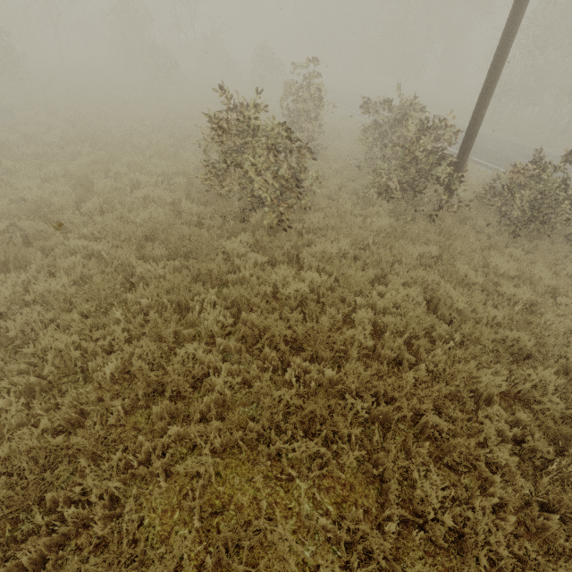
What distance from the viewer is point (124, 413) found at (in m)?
3.71

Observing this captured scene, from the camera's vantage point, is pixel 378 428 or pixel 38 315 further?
pixel 38 315

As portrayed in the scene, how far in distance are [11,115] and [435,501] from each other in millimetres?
19919

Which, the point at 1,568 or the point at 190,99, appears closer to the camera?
the point at 1,568

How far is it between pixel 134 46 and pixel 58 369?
27627mm

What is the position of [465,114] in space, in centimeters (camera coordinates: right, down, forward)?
(1472, -1406, 2350)

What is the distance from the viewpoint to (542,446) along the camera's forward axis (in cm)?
355

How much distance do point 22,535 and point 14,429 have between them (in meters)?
1.10

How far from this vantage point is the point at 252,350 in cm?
463

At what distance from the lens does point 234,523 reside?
2.71 meters

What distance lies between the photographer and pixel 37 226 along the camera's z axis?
563 cm

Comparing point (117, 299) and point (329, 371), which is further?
point (117, 299)

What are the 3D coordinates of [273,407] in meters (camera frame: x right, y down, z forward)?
(-0.17, 1.62, 3.83)

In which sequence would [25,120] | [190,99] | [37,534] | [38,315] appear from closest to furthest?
[37,534] < [38,315] < [25,120] < [190,99]

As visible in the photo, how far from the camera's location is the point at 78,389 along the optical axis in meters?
3.88

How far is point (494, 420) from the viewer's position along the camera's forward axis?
3.96 meters

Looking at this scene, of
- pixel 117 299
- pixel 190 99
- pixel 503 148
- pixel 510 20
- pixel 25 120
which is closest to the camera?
pixel 117 299

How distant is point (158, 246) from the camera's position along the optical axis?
6.04m

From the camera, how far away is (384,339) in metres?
4.79

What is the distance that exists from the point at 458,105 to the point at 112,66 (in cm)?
3207

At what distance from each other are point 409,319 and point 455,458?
209 centimetres

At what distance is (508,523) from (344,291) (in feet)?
12.2

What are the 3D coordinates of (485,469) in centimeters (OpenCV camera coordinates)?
(243, 223, 348)
